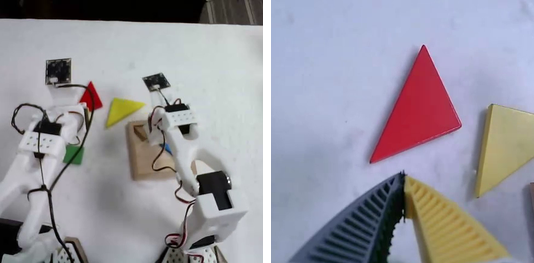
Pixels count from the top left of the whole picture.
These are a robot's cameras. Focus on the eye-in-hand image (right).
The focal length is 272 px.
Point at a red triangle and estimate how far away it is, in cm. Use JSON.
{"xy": [417, 109], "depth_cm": 18.4}
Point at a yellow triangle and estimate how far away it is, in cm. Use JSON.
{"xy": [510, 143], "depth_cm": 18.7}
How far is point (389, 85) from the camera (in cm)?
19.3
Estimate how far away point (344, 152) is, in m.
0.179
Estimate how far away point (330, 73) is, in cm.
18.9
